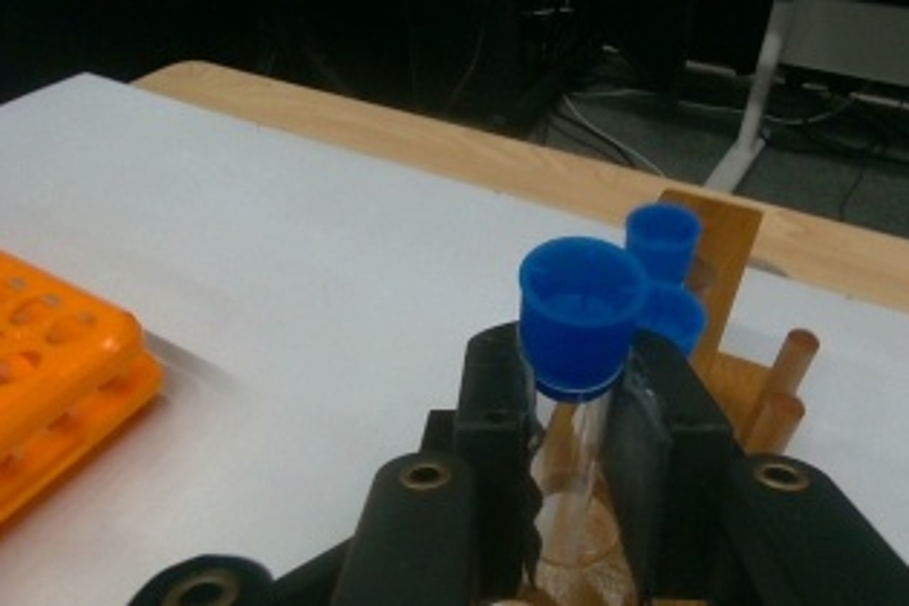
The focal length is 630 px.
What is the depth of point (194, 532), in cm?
22.6
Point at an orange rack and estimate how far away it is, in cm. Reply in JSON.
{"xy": [27, 370], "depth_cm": 22.8}
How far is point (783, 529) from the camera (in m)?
0.061
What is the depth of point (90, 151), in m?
0.426
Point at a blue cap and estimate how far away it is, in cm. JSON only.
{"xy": [584, 281], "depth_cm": 7.5}
